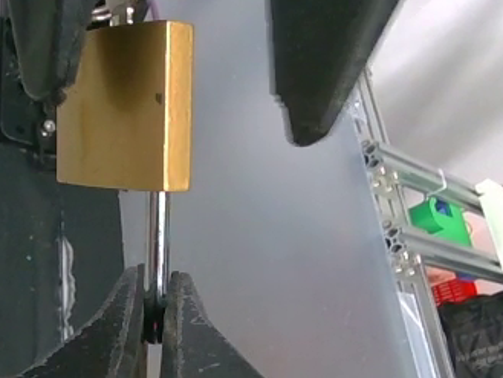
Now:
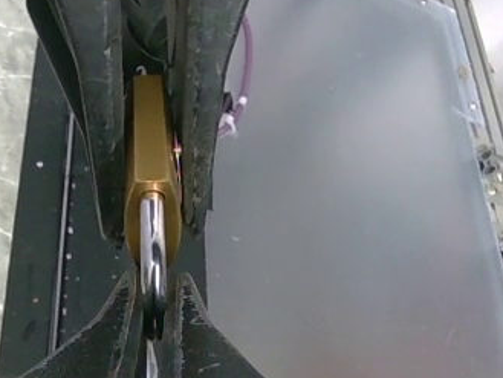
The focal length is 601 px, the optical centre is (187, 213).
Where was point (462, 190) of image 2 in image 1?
[350, 182]
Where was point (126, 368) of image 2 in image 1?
on the gripper
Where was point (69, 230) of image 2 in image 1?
out of view
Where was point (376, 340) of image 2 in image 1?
[285, 321]
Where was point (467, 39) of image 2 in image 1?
hidden
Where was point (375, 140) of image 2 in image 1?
[275, 130]
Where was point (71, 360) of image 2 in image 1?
on the gripper
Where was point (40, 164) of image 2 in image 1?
out of view
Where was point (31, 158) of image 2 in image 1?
out of view
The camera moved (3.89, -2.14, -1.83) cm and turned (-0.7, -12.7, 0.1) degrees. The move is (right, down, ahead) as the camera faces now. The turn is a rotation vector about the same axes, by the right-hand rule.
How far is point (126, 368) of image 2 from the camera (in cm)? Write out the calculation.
Same point in image 1: it moves with the camera, so can't triangulate
Estimated depth ≈ 8.6 cm
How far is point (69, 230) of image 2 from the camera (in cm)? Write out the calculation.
Same point in image 1: out of view, so can't triangulate
Estimated depth ≈ 44.8 cm
